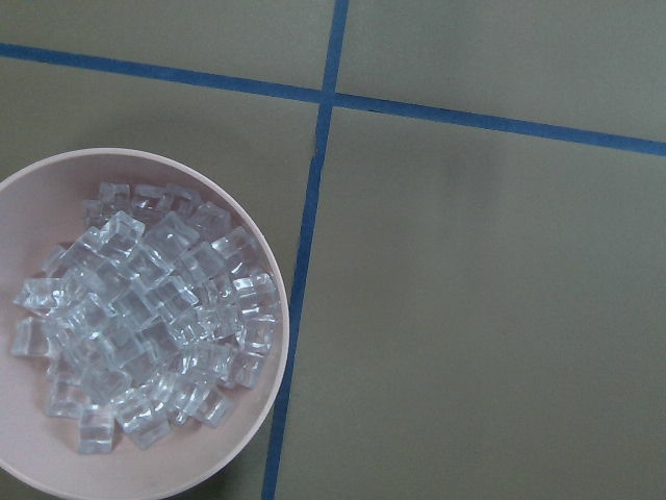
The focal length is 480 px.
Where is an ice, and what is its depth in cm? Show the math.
Position in the image: (96, 422)
Edge pixels: (96, 453), (97, 405)
Apparent span = √((97 - 96)² + (453 - 405)²) = 48 px
Physical span ≈ 3.0 cm
Distance = focal length · physical span / apparent span = 480 · 3.0 / 48 = 30.0 cm
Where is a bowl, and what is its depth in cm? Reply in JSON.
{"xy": [43, 197], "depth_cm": 29.4}
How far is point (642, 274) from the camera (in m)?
0.368
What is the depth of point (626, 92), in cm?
36.3
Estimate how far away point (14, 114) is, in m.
0.361
